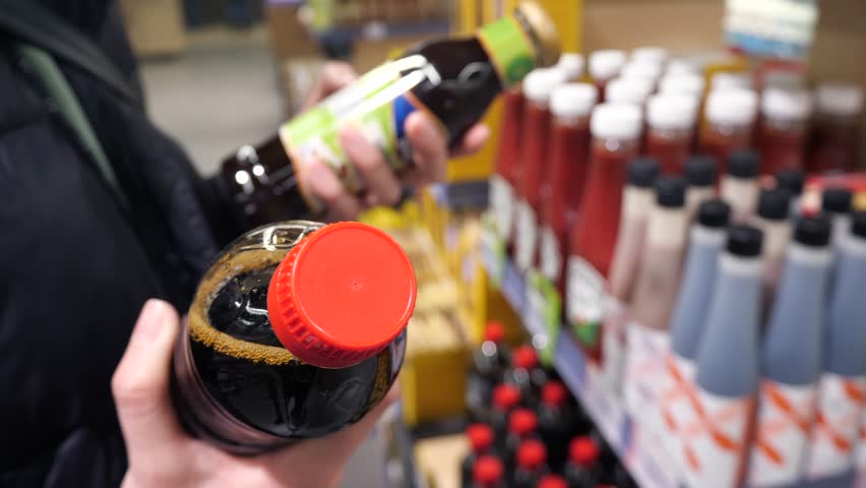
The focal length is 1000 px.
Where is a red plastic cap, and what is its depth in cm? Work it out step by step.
Position in the image: (342, 295)
Endpoints: (283, 344), (400, 247)
Span in the image = sqrt((400 - 283)^2 + (344 - 247)^2) = 152 px
Real span ≈ 4.1 cm
Distance from the camera = focal length * real span / span in the image = 1000 * 4.1 / 152 = 27.0 cm
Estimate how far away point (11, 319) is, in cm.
36.5
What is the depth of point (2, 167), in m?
0.376
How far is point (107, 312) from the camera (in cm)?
39.1
